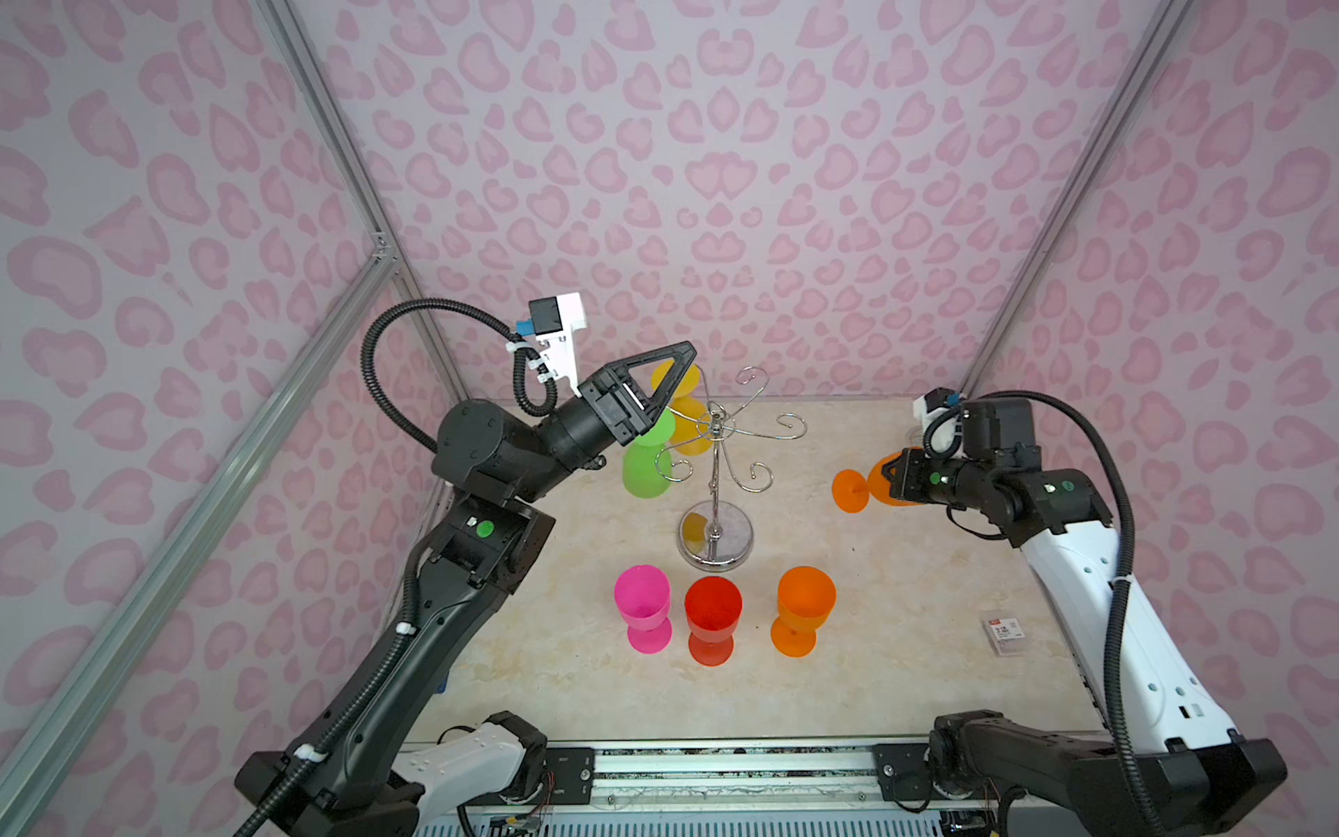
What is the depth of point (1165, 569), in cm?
76.0
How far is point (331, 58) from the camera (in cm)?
74.7
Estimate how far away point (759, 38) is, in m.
0.75
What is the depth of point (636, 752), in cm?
77.9
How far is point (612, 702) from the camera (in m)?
0.82
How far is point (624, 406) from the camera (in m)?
0.44
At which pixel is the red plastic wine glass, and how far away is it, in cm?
(713, 605), 75.2 cm
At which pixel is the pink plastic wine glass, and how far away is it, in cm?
(643, 595), 79.3 cm
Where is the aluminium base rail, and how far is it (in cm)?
(836, 789), 73.9 cm
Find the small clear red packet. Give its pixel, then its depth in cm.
(1007, 635), 85.0 cm
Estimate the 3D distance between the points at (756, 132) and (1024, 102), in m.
0.41
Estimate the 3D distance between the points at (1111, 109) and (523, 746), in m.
1.23
